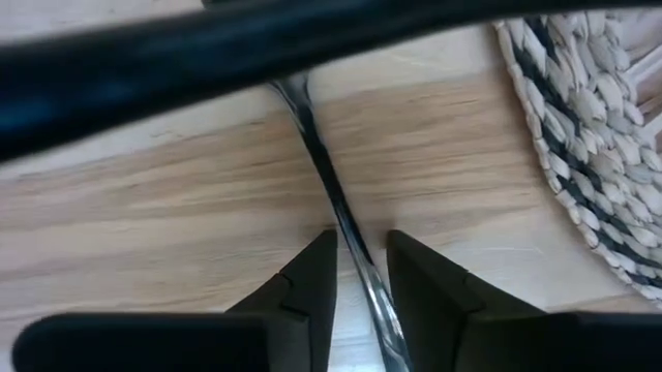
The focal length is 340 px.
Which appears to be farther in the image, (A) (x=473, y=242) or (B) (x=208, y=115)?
(A) (x=473, y=242)

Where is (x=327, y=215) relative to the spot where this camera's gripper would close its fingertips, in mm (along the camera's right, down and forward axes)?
(-12, -10, 1)

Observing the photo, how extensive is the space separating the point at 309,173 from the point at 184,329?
7.3 centimetres

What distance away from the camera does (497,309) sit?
5.9 cm

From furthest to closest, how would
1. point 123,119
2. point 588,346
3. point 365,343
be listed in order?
1. point 365,343
2. point 123,119
3. point 588,346

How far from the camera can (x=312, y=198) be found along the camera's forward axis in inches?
4.25

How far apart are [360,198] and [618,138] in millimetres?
86

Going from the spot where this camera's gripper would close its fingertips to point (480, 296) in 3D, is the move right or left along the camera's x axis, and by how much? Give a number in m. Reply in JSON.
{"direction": "right", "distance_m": 0.018}

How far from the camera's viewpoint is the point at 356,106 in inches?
3.90

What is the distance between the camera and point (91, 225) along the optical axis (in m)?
0.102

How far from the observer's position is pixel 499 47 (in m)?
0.097

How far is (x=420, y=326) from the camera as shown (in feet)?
0.252

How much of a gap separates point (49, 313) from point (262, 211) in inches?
3.16

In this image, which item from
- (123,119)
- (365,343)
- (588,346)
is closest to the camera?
(588,346)

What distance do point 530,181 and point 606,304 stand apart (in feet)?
0.250

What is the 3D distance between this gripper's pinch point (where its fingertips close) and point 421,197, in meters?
0.025

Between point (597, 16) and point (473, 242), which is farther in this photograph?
point (473, 242)

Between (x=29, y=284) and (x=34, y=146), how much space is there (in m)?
0.050

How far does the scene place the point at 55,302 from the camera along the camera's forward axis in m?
0.110

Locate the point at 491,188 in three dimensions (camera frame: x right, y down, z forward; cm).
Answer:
(5.4, 0.0, 11.5)

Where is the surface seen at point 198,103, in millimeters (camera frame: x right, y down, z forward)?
(-38, -24, 93)

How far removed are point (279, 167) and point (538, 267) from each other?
0.107 m

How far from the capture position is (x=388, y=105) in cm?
10.0

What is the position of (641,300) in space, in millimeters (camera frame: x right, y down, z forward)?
(133, 48, 143)

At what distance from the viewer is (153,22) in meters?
0.084

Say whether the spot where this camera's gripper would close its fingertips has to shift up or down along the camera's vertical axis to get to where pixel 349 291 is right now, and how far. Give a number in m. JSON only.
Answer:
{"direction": "down", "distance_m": 0.019}

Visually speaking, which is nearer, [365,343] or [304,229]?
[304,229]
